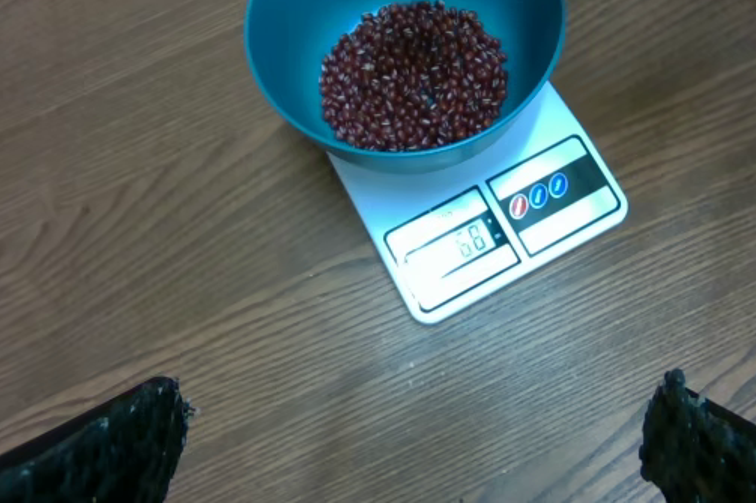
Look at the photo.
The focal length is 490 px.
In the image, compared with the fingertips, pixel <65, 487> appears lower.
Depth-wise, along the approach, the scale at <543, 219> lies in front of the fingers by 0.21 metres.
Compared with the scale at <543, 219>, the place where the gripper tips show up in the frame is lower.
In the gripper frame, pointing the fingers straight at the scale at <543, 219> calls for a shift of 0.08 metres right and 0.05 metres down.
